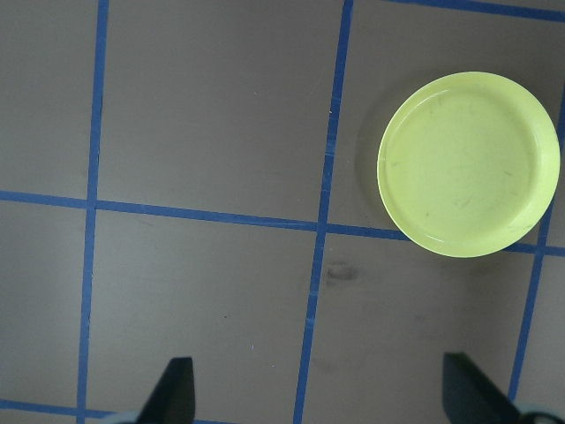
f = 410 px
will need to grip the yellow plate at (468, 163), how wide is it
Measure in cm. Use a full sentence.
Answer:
The breadth of the yellow plate at (468, 163) is about 18.4 centimetres.
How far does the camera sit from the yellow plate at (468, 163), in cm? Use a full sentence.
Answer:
The camera is separated from the yellow plate at (468, 163) by 42.3 centimetres.
